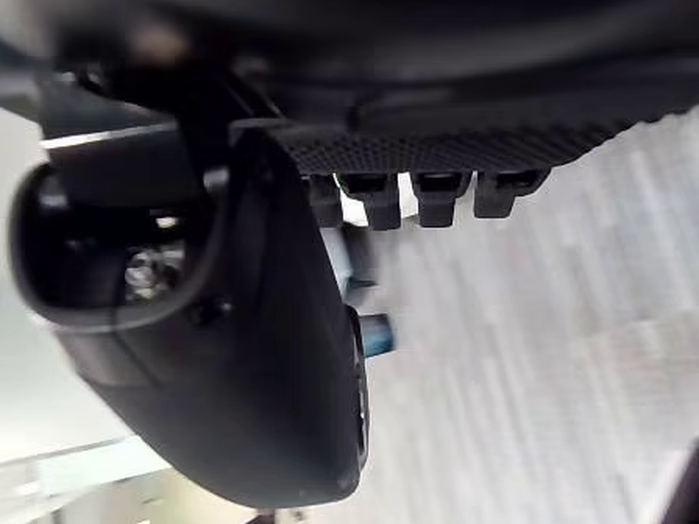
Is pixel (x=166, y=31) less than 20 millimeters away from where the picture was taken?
No

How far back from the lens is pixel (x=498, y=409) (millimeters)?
About 1254 millimeters

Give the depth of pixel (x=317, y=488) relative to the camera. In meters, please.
About 0.087 meters

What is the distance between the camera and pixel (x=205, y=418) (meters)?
About 0.065 meters

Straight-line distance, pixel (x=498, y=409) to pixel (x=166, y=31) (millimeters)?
About 1352 millimeters

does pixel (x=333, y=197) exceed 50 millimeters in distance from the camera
Yes

